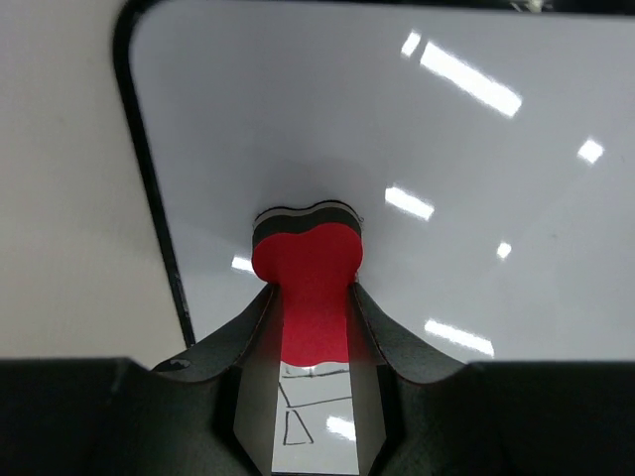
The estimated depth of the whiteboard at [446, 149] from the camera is 5 in.
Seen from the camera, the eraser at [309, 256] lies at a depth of 5 in.
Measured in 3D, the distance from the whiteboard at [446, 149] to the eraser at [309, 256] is 2 in.
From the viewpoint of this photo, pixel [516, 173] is 5 in away.
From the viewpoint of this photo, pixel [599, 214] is 6 in away.
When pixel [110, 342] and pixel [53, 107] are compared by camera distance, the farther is pixel [110, 342].
